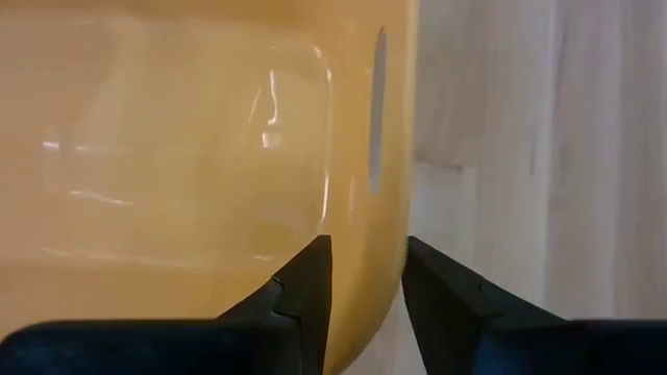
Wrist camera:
- the yellow bin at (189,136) lateral displacement from the gripper axis (m; use signs: + is right): -0.096
- the yellow bin forward offset from fingertips along the approach axis (m): 0.098
